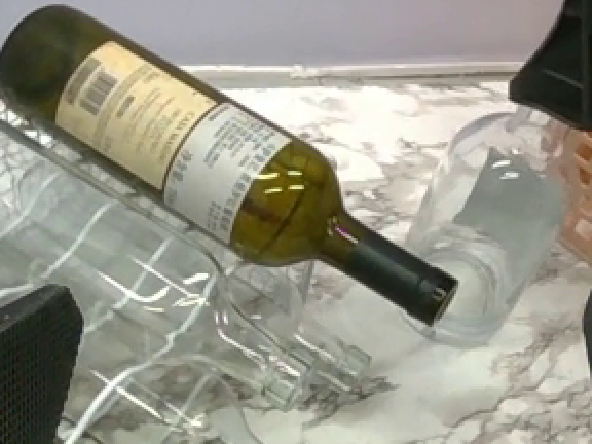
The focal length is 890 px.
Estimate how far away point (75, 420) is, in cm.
53.4
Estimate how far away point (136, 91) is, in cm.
49.2
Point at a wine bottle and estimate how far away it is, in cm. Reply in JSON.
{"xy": [188, 146], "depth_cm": 47.9}
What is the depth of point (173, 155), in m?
0.48
